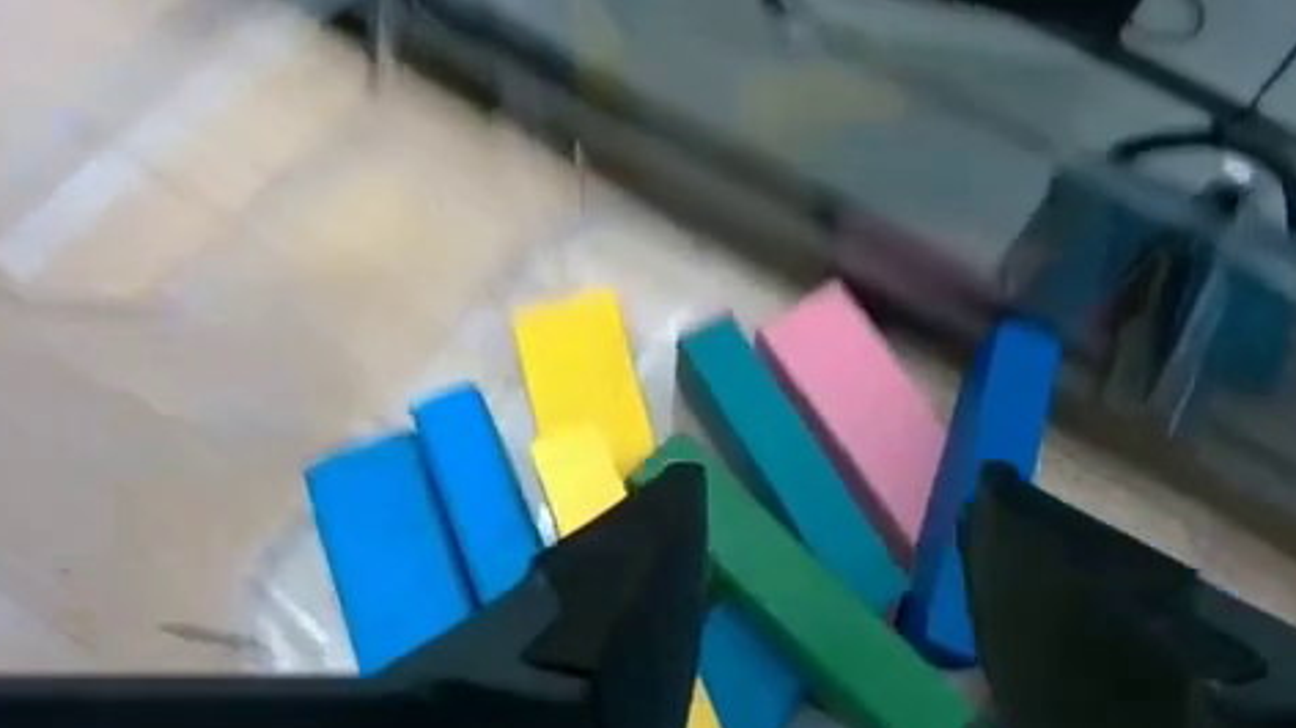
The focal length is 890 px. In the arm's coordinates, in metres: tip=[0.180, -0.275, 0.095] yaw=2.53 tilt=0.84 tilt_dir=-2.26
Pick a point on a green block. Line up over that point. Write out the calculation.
Green block: pixel (874, 682)
Going straight down, the gripper lands at: (780, 609)
Offset right in the image ≈ 0.019 m
Offset up in the image ≈ -0.013 m
Image right, in the arm's axes = (cos(yaw), sin(yaw)) = (cos(2.53), sin(2.53)) = (-0.819, 0.574)
Image up, in the arm's axes = (-sin(yaw), cos(yaw)) = (-0.574, -0.819)
Move = offset right × image right + offset up × image up = 0.019 × (-0.819, 0.574) + (-0.013) × (-0.574, -0.819) = (-0.008, 0.022) m
New position = tip + move = (0.180, -0.275) + (-0.008, 0.022) = (0.172, -0.253) m
Distance to move = √((-0.008)² + 0.022²) = 0.023 m
Lined up to begin with (within 0.02 m)? 0.023 ≥ 0.02, so no
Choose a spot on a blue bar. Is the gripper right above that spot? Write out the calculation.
Blue bar: pixel (374, 504)
Going straight down, the gripper lands at: (780, 609)
Offset right in the image ≈ -0.083 m
Offset up in the image ≈ 0.021 m
Image right, in the arm's axes = (cos(yaw), sin(yaw)) = (cos(2.53), sin(2.53)) = (-0.819, 0.574)
Image up, in the arm's axes = (-sin(yaw), cos(yaw)) = (-0.574, -0.819)
Move = offset right × image right + offset up × image up = -0.083 × (-0.819, 0.574) + 0.021 × (-0.574, -0.819) = (0.056, -0.065) m
New position = tip + move = (0.180, -0.275) + (0.056, -0.065) = (0.236, -0.340) m
Distance to move = √(0.056² + (-0.065)²) = 0.086 m
Lined up (within 0.02 m)? 0.086 ≥ 0.02, so no
